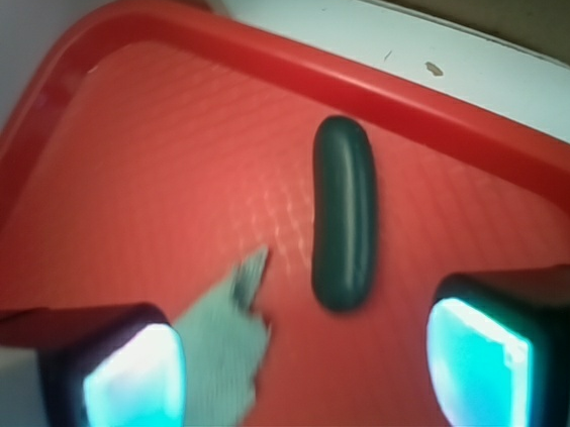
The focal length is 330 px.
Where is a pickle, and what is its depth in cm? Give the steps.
Pixel: (344, 214)
Endpoints: (343, 311), (347, 117)
Size in pixels = √((347 − 343)² + (311 − 117)²) = 194 px
Actual size ≈ 7.5 cm
Distance = focal length × actual size / size in pixels = 330 × 7.5 / 194 = 12.8 cm
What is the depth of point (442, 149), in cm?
14.0
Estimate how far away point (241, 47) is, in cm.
15.4
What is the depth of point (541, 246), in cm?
12.9
